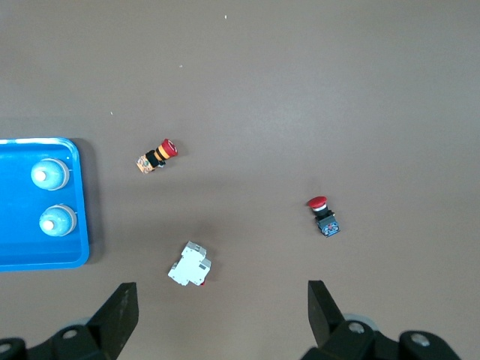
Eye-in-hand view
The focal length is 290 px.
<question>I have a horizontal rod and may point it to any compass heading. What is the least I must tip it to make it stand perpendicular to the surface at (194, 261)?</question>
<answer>84°.</answer>
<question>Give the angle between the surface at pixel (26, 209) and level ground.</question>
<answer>0°.</answer>
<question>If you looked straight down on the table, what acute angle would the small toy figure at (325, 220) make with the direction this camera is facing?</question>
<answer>24°.</answer>
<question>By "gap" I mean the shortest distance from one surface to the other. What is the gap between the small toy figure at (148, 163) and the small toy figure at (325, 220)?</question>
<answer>277 millimetres.</answer>
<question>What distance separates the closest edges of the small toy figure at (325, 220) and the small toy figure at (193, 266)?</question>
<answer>226 millimetres.</answer>
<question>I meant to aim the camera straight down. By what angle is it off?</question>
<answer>7°.</answer>
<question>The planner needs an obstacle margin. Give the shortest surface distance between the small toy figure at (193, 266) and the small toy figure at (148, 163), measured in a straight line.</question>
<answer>159 millimetres.</answer>
